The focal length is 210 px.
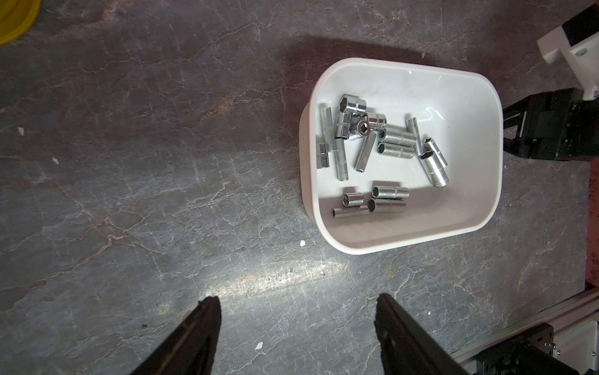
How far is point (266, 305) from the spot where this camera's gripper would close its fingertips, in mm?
165

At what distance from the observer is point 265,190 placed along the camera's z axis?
0.757ft

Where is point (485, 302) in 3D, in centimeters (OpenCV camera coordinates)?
(32.4, 18.7, 36.0)

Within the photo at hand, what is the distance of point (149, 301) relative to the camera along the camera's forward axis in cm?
20.1

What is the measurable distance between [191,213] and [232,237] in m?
0.05

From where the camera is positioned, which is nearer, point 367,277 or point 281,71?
point 281,71

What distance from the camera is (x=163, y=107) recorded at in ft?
0.65

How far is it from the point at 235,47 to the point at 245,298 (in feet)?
0.81

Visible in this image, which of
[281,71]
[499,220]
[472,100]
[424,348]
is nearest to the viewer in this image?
[424,348]

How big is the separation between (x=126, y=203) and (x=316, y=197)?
0.17 metres

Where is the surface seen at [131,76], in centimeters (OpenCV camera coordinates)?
(-14.8, -9.2, 18.8)

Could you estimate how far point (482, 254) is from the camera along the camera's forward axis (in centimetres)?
35.0

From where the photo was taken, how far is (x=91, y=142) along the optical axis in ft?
0.59

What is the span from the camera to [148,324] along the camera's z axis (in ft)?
0.66

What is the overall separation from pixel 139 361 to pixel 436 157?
1.305ft

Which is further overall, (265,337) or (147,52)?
(265,337)

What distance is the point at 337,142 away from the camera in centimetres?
24.5

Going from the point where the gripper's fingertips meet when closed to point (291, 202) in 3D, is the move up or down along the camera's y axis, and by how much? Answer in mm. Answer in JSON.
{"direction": "up", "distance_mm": 33}

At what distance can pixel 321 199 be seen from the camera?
0.25 metres

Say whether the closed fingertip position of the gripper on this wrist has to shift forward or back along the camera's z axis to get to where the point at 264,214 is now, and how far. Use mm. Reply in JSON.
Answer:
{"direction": "forward", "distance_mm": 136}

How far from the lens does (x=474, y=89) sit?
0.812 feet

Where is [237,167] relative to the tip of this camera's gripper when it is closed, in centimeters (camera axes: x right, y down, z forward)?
(-6.3, -6.8, 12.5)

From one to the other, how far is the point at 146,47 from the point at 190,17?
1.95 inches

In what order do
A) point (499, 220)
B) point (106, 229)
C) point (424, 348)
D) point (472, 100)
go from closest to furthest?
1. point (424, 348)
2. point (106, 229)
3. point (472, 100)
4. point (499, 220)

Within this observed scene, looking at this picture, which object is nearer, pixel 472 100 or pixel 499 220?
pixel 472 100

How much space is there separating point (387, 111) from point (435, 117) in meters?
0.08

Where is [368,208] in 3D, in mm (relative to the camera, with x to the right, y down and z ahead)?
(89, 26, 261)
